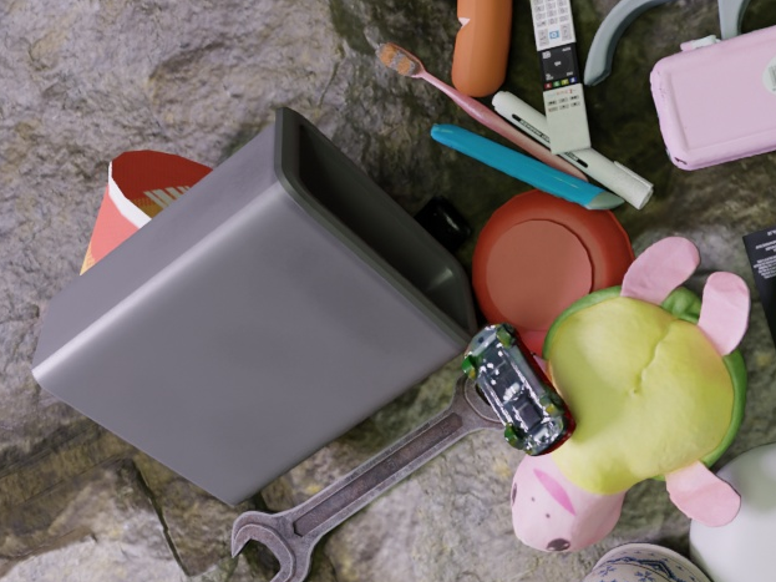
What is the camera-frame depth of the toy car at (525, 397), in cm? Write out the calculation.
Edges: (475, 335), (554, 450)
Physical size parallel to the image plane ≈ 8.9 cm
Size in the image = √((554 − 475)² + (450 − 335)²) = 140 px
Focal length ≈ 1140 px
Depth = focal length × physical size / size in the image = 1140 × 8.9 / 140 = 72.5 cm
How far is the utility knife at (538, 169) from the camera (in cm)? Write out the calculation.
Edges: (431, 127), (617, 207)
Physical size parallel to the image plane ≈ 14.2 cm
Size in the image = √((617 − 431)² + (207 − 127)²) = 202 px
Depth = focal length × physical size / size in the image = 1140 × 14.2 / 202 = 80.1 cm
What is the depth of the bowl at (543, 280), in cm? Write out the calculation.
Edges: (486, 320), (611, 211)
Physical size parallel to the image plane ≈ 11.6 cm
Size in the image = √((611 − 486)² + (320 − 211)²) = 166 px
Depth = focal length × physical size / size in the image = 1140 × 11.6 / 166 = 79.7 cm
